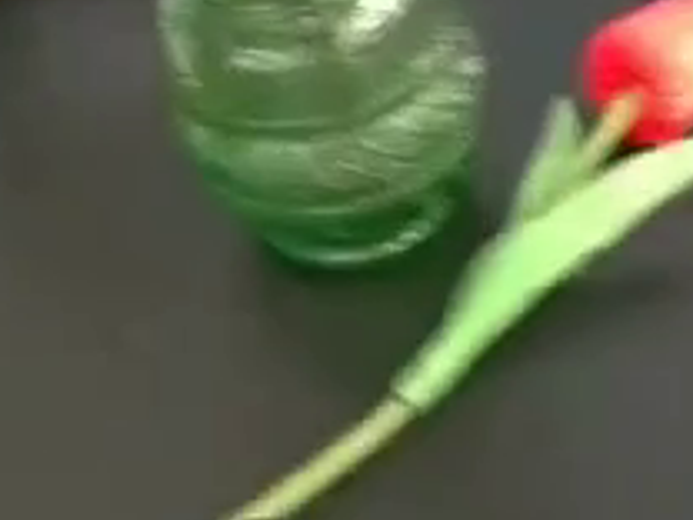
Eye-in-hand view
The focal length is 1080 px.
Q1. Estimate the camera's range to the single red tulip at [664, 65]. (in cm) Digits only.
A1. 27.2

Q2. Range to the surface at [128, 85]? (in cm) Digits only.
A2. 35.2

Q3. What depth does the camera see the surface at [138, 148] at? (in cm) Digits only.
A3. 33.1

Q4. whats closer to the camera the surface at [21, 205] or the surface at [498, 241]
A4. surface at [498, 241]

Q5. What's the depth of the surface at [454, 341] in this frame? (in cm) Digits only.
A5. 24.9

